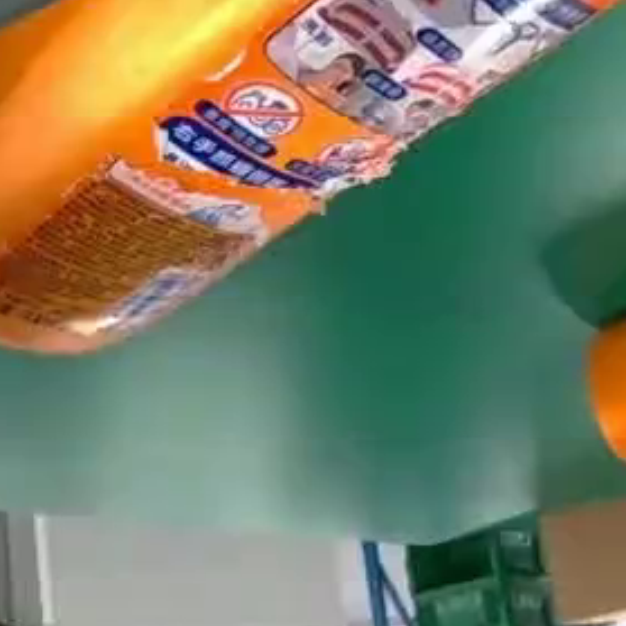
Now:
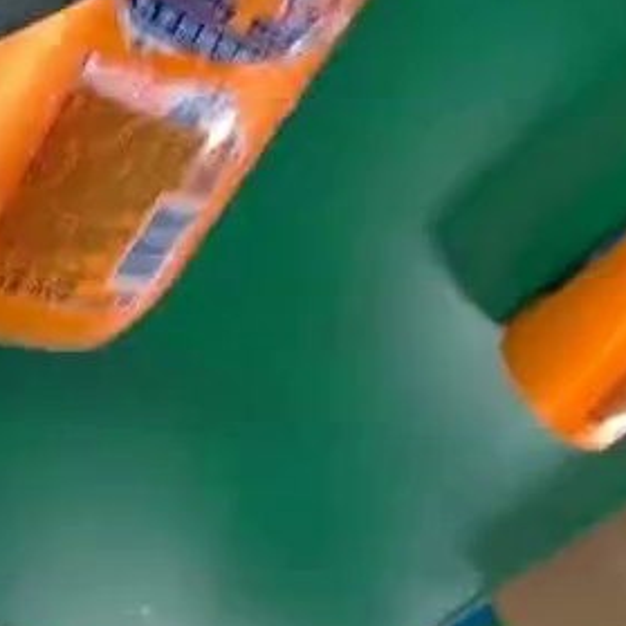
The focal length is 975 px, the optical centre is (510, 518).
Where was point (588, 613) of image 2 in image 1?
[625, 563]
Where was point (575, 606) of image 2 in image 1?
[614, 553]
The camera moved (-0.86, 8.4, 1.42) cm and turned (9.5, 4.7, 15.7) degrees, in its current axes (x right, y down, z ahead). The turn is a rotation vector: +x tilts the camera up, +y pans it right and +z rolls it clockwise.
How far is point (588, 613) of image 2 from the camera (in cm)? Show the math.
In image 1: (625, 563)
Lens distortion: small
Corrected for the turn = (625, 563) rotated by (-9.5, -4.7, -15.7) degrees = (577, 702)
Parallax in y = 702 − 613 = 89 px
Pixels from centre = 702 − 518 = 184 px
Depth = (focal length × move down − pixels from centre × move ahead) / parallax = (975 × 8.4 − 184 × 1.42) / 89 = (8190 − 261.28) / 89 = 7928.72 / 89 = 89.1 cm
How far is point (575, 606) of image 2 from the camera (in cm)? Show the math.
In image 1: (614, 553)
Lens distortion: small
Corrected for the turn = (614, 553) rotated by (-9.5, -4.7, -15.7) degrees = (563, 696)
Parallax in y = 696 − 606 = 90 px
Pixels from centre = 696 − 518 = 178 px
Depth = (focal length × move down − pixels from centre × move ahead) / parallax = (975 × 8.4 − 178 × 1.42) / 90 = (8190 − 252.76) / 90 = 7937.24 / 90 = 88.2 cm
